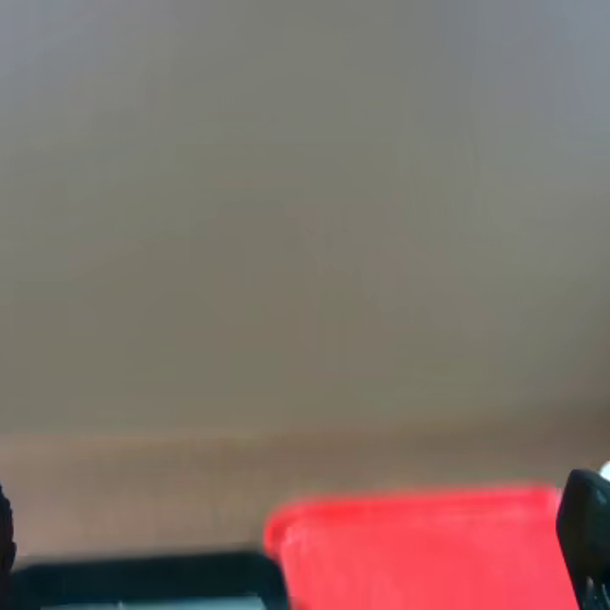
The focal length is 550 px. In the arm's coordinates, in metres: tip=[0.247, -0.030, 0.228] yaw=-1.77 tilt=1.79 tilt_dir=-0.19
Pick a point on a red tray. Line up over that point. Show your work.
Red tray: pixel (421, 541)
Going straight down, the gripper lands: below the image
Gap right in the image ≈ 0.124 m
Gap up in the image ≈ 0.315 m
Image right, in the arm's axes = (cos(yaw), sin(yaw)) = (cos(-1.77), sin(-1.77)) = (-0.198, -0.980)
Image up, in the arm's axes = (-sin(yaw), cos(yaw)) = (0.980, -0.198)
Move = gap right · image right + gap up · image up = 0.124 · (-0.198, -0.980) + 0.315 · (0.980, -0.198) = (0.284, -0.184) m
Goal = tip + move = (0.247, -0.030) + (0.284, -0.184) = (0.531, -0.214) m
Distance to move = √(0.284² + (-0.184)²) = 0.338 m
Lined up to begin with (within 0.02 m)? 0.338 ≥ 0.02, so no
